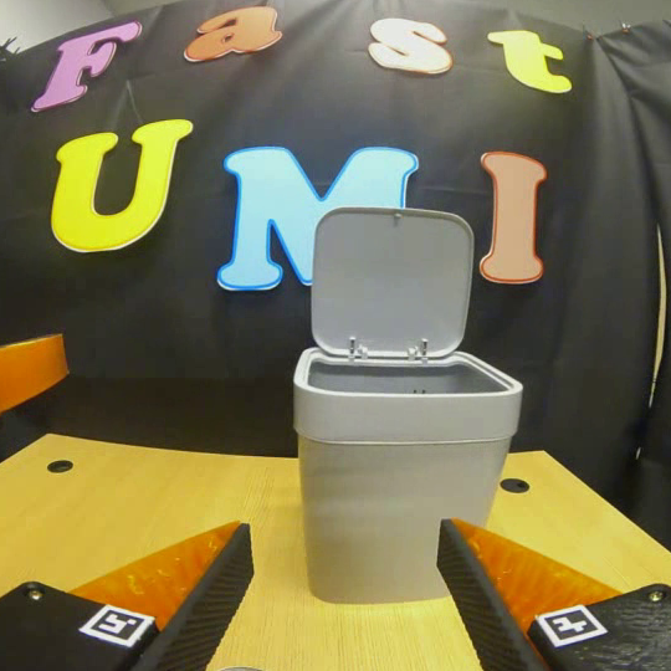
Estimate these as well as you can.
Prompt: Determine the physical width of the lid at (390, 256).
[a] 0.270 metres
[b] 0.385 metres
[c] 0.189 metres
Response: [c] 0.189 metres

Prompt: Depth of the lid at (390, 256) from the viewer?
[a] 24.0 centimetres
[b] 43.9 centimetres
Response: [b] 43.9 centimetres

